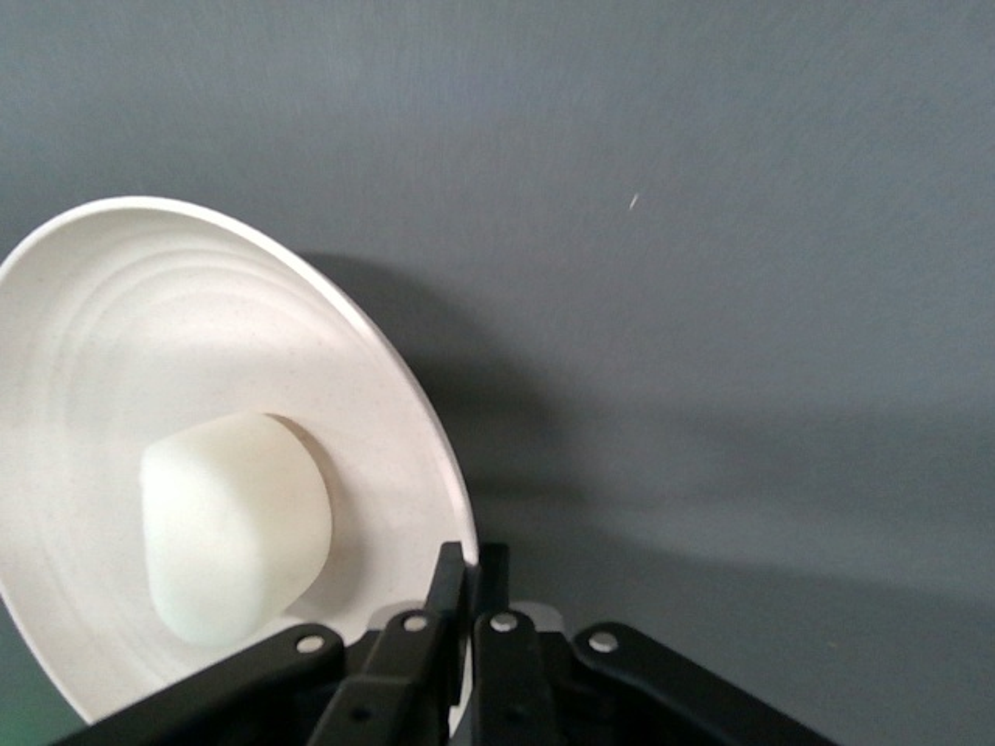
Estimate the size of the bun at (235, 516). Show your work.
Physical size: about 6.0 cm
Edge pixels: (221, 417), (252, 633)
Size in pixels = sqrt((252 - 221)^2 + (633 - 417)^2) = 218 px
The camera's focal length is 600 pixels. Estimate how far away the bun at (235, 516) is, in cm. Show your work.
Depth = focal length * physical size / size in pixels = 600 * 6.0 / 218 = 16.5 cm
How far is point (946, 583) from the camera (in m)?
0.178
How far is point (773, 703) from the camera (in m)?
0.199
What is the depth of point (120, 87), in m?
0.207
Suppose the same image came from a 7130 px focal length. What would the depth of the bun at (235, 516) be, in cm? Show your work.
Depth = focal length * physical size / size in pixels = 7130 * 6.0 / 218 = 196.2 cm
